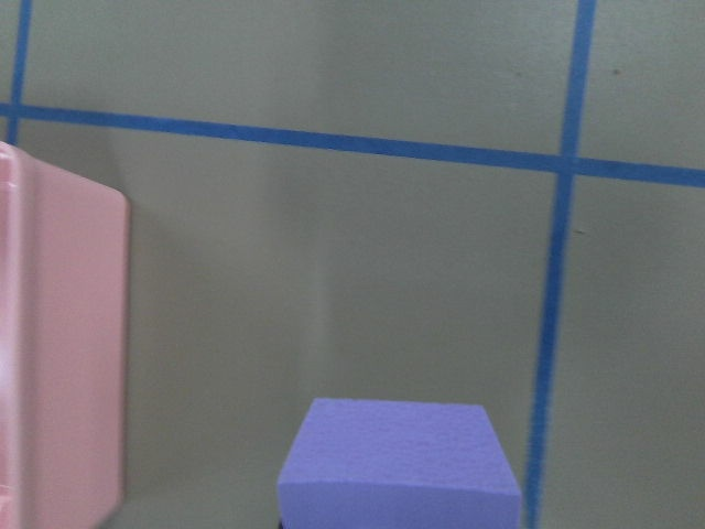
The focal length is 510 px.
**Question:** Checking: how far is the spot at pixel (622, 202) from my camera right now, in cm?
**Answer:** 29.8 cm.

**Question:** Checking: how far is the spot at pixel (109, 38) from my camera right now, in cm?
**Answer:** 36.6 cm.

**Question:** Checking: how far is the spot at pixel (167, 424) from my camera right now, in cm?
**Answer:** 35.5 cm.

**Question:** Checking: how far is the spot at pixel (435, 380) from my camera right now, in cm?
**Answer:** 31.9 cm.

**Question:** Checking: how far is the spot at pixel (402, 494) from my camera right now, in cm?
**Answer:** 10.9 cm.

**Question:** Checking: how far is the spot at pixel (484, 212) from my camera right now, in cm?
**Answer:** 31.4 cm.

